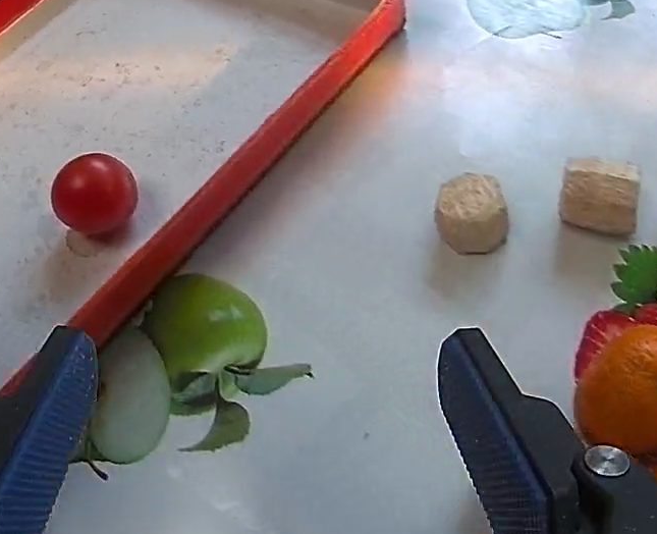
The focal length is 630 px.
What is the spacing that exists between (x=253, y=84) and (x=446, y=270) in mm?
123

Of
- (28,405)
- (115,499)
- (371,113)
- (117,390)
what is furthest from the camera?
(371,113)

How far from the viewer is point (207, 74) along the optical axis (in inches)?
10.75

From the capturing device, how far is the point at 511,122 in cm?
23.7

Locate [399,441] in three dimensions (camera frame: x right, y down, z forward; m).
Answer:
(0.022, 0.052, 0.180)

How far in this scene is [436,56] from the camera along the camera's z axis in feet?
0.863

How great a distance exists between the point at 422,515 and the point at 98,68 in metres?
0.251

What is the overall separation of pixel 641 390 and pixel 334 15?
8.68 inches

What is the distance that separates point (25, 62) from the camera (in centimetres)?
30.2

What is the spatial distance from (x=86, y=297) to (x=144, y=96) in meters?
0.104

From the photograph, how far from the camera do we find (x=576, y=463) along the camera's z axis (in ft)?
0.270

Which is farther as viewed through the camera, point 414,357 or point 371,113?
point 371,113

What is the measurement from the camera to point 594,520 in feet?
0.244

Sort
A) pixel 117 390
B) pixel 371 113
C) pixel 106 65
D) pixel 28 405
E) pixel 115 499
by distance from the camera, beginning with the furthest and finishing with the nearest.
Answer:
pixel 106 65 → pixel 371 113 → pixel 117 390 → pixel 115 499 → pixel 28 405

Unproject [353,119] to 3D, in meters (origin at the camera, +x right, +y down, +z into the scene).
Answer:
(0.011, -0.059, 0.250)

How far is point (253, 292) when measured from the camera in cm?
21.4

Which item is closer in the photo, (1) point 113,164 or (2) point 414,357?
(2) point 414,357

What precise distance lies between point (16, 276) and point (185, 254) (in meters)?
0.074

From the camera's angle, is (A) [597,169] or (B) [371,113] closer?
(A) [597,169]

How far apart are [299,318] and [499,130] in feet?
0.352

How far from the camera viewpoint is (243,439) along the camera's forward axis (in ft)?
0.612

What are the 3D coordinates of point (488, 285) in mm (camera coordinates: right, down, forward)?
(53, 7, 203)

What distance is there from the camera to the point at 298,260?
8.59 inches
